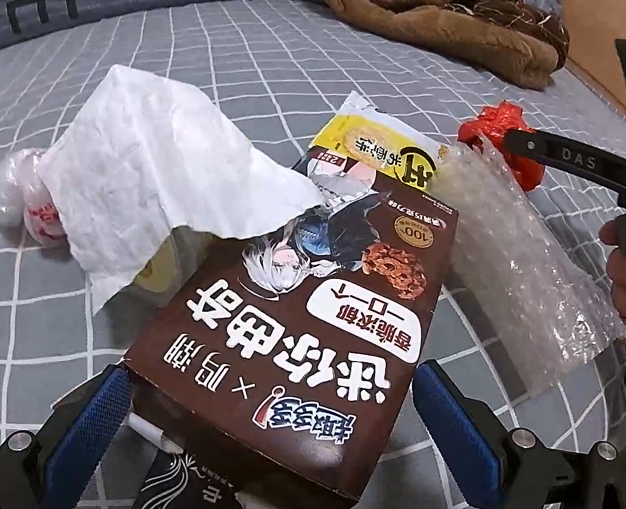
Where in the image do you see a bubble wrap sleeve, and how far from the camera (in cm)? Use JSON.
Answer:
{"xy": [520, 275], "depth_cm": 14.7}

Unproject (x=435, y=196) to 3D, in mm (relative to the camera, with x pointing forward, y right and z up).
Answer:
(184, 69, 32)

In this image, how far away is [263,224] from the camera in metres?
0.122

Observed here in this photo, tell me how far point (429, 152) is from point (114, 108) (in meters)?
0.210

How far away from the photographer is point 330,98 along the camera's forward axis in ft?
1.031

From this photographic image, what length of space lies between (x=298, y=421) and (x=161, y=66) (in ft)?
1.321

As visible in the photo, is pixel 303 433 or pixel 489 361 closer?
pixel 303 433

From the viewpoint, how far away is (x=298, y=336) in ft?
0.365

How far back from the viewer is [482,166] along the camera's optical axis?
0.556ft

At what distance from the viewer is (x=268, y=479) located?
9.2 centimetres

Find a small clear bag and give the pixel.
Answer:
(17, 190)

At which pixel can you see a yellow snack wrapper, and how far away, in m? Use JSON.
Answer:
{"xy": [379, 151], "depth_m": 0.233}

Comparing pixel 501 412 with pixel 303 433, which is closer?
pixel 303 433

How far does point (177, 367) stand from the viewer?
97 mm

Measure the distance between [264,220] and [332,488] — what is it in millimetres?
90

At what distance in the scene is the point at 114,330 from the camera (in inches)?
5.87

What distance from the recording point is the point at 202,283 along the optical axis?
0.391 ft

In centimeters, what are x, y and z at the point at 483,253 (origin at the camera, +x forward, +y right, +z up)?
(16.0, 8.6, 0.2)

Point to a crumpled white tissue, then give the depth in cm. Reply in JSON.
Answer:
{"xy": [159, 168], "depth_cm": 10.8}

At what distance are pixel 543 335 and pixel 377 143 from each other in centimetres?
16.4

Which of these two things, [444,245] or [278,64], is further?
[278,64]

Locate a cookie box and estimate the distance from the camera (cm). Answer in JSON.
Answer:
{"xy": [299, 355], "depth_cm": 10.7}
